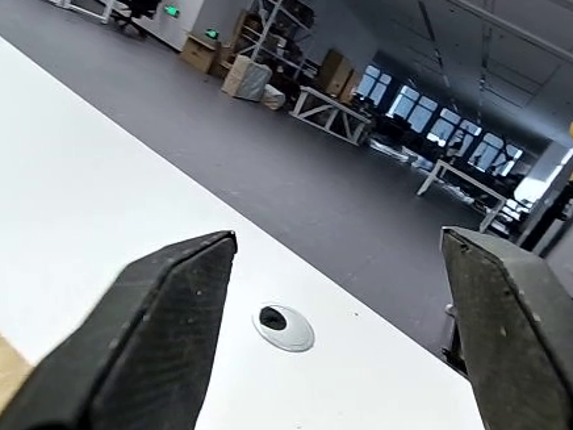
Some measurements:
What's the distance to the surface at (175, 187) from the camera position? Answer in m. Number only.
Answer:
0.522
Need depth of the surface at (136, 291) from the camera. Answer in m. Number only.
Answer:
0.068
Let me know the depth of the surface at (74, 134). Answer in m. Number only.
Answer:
0.524
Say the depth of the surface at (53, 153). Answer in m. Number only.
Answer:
0.455
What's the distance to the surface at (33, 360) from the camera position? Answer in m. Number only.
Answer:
0.230
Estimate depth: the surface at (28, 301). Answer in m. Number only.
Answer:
0.265
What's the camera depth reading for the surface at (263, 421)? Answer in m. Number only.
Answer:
0.257
